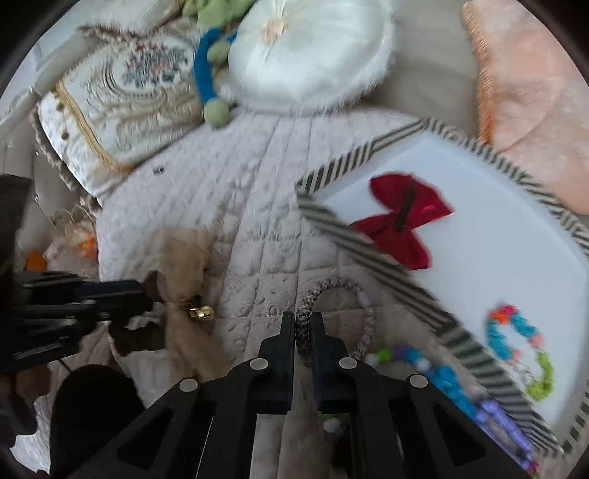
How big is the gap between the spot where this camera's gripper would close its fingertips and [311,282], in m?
0.043

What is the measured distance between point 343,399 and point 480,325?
4.98 inches

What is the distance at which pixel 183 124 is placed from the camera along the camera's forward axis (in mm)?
401

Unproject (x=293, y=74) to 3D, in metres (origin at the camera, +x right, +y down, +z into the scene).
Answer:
(-0.005, -0.306, 0.279)

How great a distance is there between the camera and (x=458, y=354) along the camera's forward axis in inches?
4.10

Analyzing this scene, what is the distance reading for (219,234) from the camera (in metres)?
0.204

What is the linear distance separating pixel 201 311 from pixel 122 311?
61 mm

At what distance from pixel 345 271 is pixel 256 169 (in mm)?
176

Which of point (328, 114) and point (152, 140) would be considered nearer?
point (328, 114)

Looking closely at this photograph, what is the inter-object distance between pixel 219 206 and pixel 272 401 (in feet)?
0.671

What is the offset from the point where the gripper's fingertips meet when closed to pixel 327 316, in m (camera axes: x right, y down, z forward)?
(0.020, 0.000, 0.019)

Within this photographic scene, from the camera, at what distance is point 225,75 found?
0.394m

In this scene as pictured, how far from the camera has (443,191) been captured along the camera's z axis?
0.189 meters

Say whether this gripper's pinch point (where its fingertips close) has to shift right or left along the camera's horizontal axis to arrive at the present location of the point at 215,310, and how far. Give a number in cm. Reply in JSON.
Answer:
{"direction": "left", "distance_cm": 6.3}

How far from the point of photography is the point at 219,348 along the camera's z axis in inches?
5.67

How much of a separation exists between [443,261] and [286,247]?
5.06 inches

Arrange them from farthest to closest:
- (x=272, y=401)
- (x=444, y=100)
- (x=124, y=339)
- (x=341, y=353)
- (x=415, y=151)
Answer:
(x=444, y=100), (x=415, y=151), (x=124, y=339), (x=341, y=353), (x=272, y=401)

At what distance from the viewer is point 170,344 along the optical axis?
146 millimetres

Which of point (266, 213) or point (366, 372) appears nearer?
point (366, 372)

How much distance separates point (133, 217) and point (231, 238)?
0.204m

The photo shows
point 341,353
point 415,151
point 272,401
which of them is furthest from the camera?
point 415,151

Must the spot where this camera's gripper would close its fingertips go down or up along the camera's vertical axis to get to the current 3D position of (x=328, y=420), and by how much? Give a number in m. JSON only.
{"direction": "down", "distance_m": 0.053}

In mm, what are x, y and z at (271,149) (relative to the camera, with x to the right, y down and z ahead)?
(-34, -155, 285)

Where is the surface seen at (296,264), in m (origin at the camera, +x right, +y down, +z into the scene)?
(0.000, 0.002, 0.177)

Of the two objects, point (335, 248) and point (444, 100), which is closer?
point (335, 248)

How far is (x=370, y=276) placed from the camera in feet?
0.514

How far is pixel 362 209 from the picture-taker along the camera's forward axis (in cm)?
19.2
